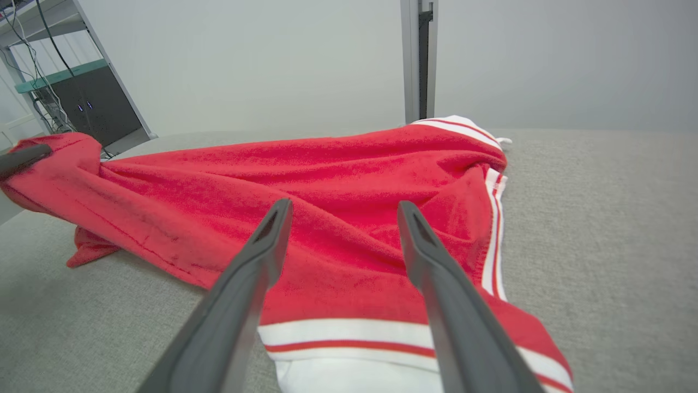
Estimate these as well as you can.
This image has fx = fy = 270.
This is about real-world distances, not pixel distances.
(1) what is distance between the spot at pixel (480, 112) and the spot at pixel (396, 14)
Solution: My estimate is 28.7 cm.
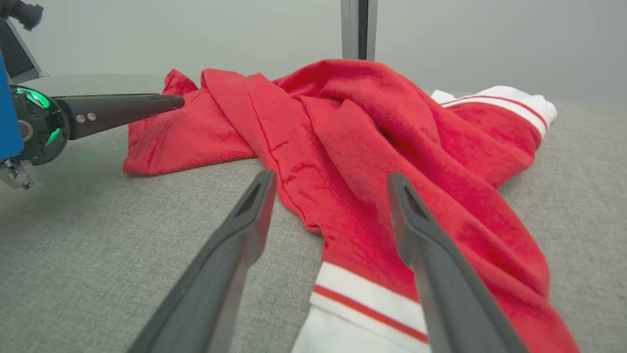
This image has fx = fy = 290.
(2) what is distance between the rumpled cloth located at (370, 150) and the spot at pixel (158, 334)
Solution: My estimate is 12.2 cm.
